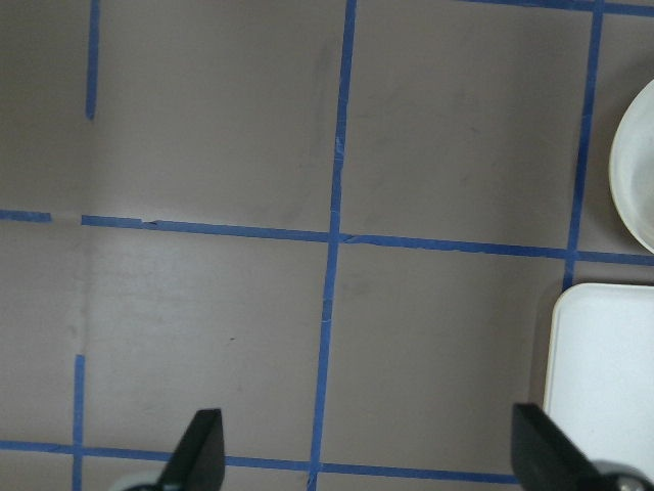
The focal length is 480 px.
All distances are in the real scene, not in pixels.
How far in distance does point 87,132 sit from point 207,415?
0.409 metres

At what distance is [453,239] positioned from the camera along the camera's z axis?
18.63 inches

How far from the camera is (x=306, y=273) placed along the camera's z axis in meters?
0.476

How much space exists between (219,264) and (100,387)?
177 mm

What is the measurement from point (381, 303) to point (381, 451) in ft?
0.512

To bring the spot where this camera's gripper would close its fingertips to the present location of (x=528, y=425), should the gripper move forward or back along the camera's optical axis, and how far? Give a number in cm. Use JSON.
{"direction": "back", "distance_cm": 2.7}

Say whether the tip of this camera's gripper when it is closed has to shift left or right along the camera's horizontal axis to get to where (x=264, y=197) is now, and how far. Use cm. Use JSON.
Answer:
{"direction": "left", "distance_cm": 7.6}

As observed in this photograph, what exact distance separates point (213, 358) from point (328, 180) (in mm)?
214

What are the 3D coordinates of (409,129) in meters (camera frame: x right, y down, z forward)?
(0.078, -0.113, 0.463)

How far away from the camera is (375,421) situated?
49.0cm

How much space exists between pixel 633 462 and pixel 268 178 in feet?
1.568

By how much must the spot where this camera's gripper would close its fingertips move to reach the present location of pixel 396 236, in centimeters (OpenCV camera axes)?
(5.6, -6.6, 31.3)

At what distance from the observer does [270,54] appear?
456mm

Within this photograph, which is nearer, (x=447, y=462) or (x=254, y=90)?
(x=254, y=90)

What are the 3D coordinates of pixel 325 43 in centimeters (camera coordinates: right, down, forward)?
(-0.4, -19.3, 45.5)

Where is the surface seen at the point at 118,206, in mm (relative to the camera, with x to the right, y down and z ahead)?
(-208, -39, 468)

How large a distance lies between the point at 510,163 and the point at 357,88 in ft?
0.547

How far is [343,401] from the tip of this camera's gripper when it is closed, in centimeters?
34.4

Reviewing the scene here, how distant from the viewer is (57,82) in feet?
1.501

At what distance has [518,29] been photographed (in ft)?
1.489

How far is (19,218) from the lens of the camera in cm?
46.9

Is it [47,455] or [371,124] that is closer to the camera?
[371,124]

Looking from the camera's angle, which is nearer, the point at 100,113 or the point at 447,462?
the point at 100,113

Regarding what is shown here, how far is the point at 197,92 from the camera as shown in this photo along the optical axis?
45.9 centimetres

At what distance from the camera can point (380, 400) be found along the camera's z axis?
1.601 feet
